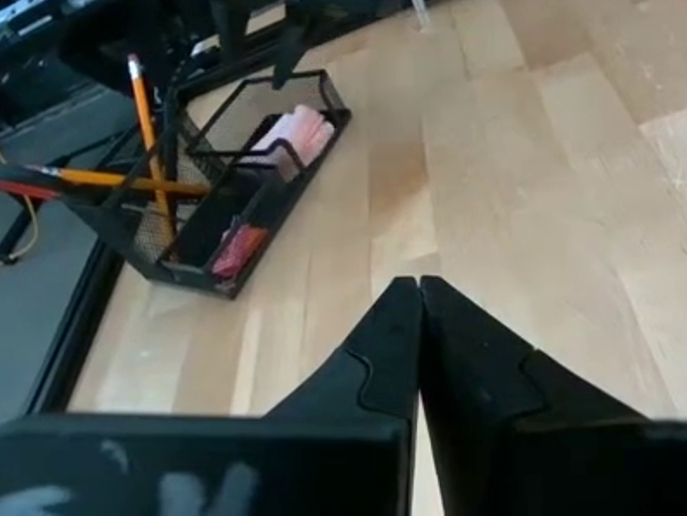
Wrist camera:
Measured across, the organizer at (256, 179) comes to 12.3 cm.
Based on the photo, the length of the organizer at (256, 179) is estimated at 22.2 cm.
From the viewpoint of this photo, the organizer at (256, 179) is 44.8 cm away.
